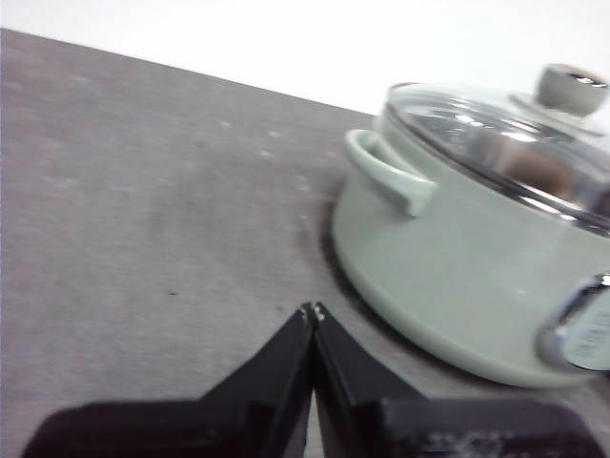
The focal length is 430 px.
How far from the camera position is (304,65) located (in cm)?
75.1

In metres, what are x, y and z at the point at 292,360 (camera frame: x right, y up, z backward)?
(-0.004, -0.029, -0.095)

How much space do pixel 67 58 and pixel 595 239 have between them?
2.139 ft

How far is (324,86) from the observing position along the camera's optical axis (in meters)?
0.779

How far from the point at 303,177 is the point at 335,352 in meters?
0.404

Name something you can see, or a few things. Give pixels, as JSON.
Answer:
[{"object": "potato", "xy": [538, 169]}]

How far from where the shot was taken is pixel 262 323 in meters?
0.288

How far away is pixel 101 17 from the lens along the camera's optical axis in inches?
25.48

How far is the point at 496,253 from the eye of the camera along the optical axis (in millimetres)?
241

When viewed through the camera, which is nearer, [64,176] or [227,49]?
[64,176]

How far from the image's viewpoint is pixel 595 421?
299mm

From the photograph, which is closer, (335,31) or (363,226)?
(363,226)

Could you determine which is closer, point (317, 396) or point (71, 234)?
point (317, 396)

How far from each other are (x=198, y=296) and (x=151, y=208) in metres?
0.108

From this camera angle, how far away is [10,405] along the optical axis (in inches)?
7.91

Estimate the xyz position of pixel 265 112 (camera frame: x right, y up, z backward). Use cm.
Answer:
(-6.9, 17.4, -64.2)

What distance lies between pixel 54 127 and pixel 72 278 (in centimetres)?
22.4

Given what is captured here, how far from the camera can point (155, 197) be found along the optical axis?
1.228 feet
